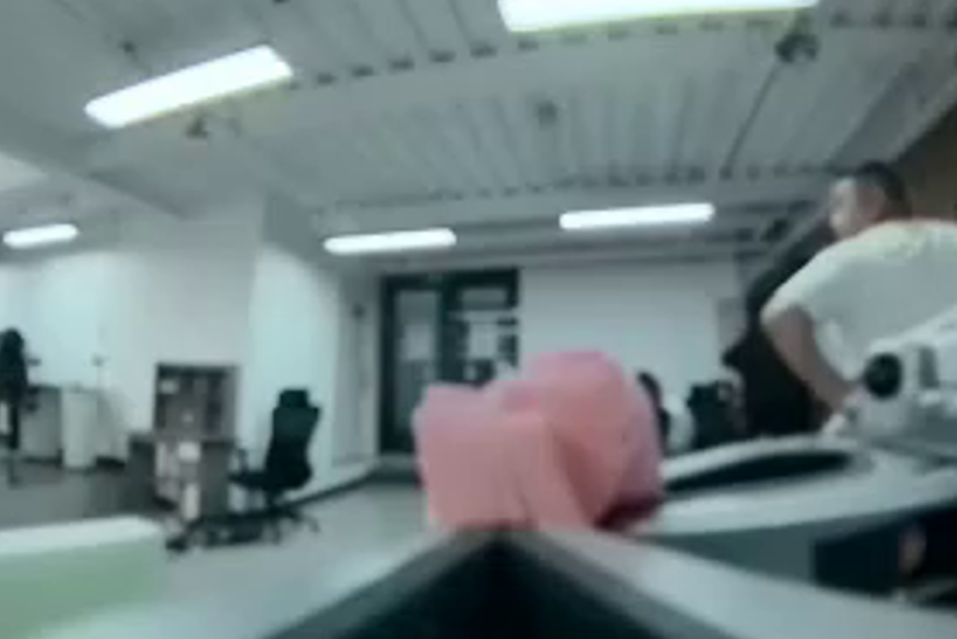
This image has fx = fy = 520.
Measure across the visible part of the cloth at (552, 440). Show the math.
True size ≈ 6.8 cm
Edge pixels: (416, 440), (658, 440)
Apparent size = 658 - 416 = 242 px
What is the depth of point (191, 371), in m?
3.835
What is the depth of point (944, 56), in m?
2.126
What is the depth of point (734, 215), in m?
4.710
